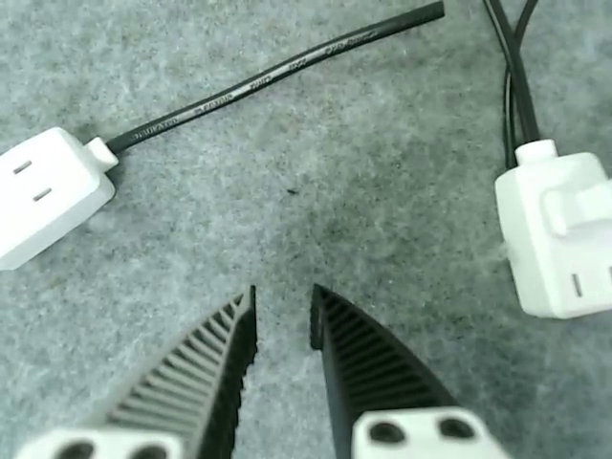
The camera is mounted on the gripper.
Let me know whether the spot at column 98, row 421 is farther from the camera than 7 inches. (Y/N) N
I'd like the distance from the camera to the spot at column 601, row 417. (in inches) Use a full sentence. In camera coordinates, the spot at column 601, row 417 has a depth of 5.6 inches.
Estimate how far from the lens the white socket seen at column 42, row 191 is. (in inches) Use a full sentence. From where the picture was taken, the white socket seen at column 42, row 191 is about 5.7 inches away.
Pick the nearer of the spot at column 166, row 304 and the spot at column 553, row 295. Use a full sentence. From the camera's viewpoint, the closer of the spot at column 166, row 304 and the spot at column 553, row 295 is the spot at column 553, row 295.
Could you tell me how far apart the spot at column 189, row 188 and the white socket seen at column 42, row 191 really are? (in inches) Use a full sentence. In the real scene, the spot at column 189, row 188 and the white socket seen at column 42, row 191 are separated by 1.9 inches, point to point.
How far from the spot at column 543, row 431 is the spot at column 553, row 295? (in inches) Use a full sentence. The 3D distance between the spot at column 553, row 295 and the spot at column 543, row 431 comes to 2.0 inches.
